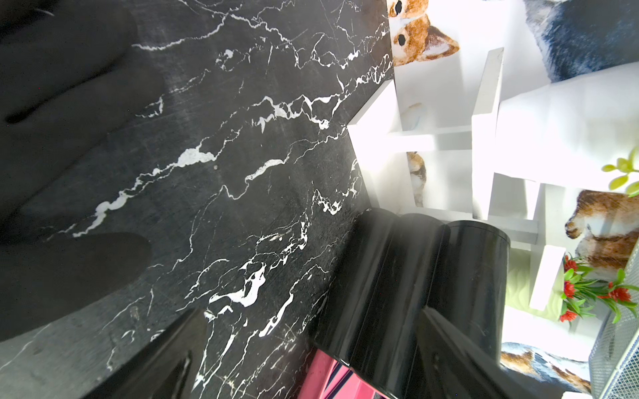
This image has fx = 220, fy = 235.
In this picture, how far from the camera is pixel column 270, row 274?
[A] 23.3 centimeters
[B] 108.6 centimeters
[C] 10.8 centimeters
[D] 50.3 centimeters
A
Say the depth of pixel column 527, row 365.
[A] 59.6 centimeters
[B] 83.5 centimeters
A
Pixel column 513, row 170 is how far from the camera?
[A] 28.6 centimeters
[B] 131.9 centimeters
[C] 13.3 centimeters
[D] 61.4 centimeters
A
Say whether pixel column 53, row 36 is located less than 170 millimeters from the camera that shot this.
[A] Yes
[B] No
A
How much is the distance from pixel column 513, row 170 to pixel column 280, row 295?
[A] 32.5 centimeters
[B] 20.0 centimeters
A
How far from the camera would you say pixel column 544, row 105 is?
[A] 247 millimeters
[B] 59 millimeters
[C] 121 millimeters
A
